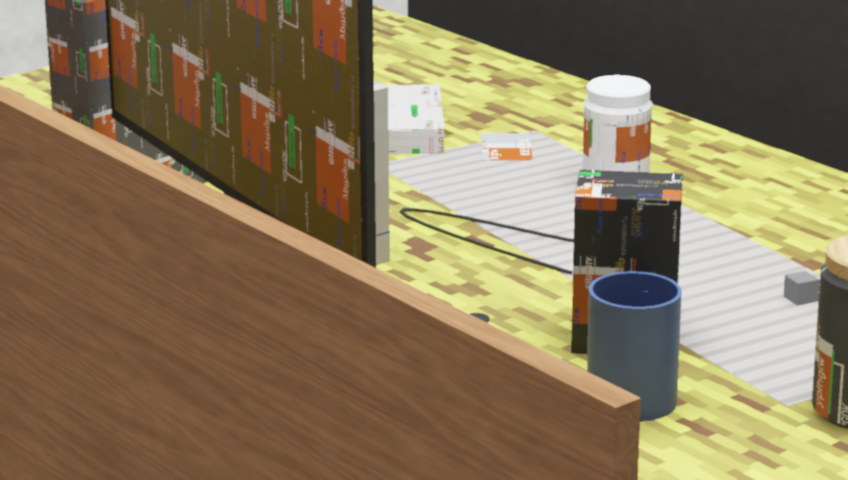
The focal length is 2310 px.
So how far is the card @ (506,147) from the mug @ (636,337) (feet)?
2.2ft.

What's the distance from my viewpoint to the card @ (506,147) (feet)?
8.2ft.

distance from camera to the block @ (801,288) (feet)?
6.9ft.

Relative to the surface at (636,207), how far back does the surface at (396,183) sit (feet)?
1.5ft.

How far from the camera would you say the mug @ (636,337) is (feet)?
6.1ft.

